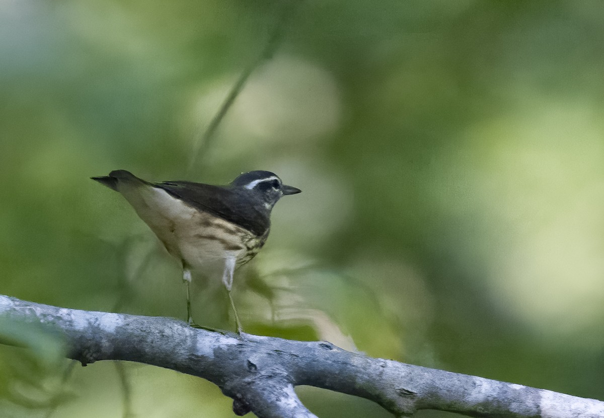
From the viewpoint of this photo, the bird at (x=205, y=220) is 51.9 centimeters away.
